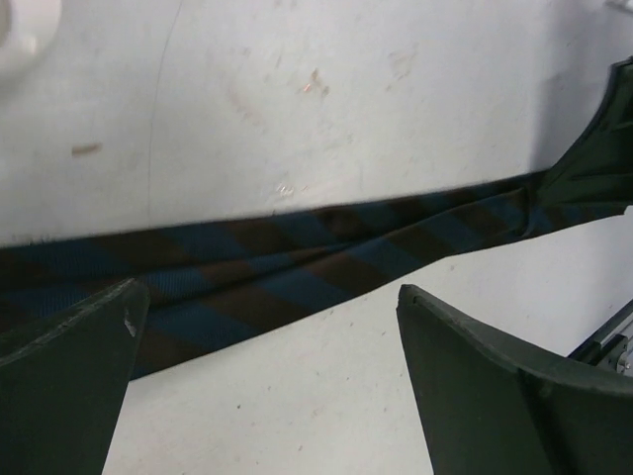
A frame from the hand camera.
Of point (345, 235) and point (593, 353), which has the smaller depth?
A: point (345, 235) B: point (593, 353)
A
Is point (622, 121) set back farther from the camera than point (191, 400)?
A: Yes B: No
A
Is the distance from the camera to point (322, 368) greater than the distance to point (559, 319)?
A: Yes B: No
B
In three-dimensional space, how far apart are point (593, 353) and point (191, 400)?
A: 32.3 centimetres B: 52.9 centimetres
B
What depth would a depth sensor at the camera report for point (584, 124)?
A: 62.4 centimetres B: 42.6 centimetres C: 19.9 centimetres D: 29.1 centimetres
B
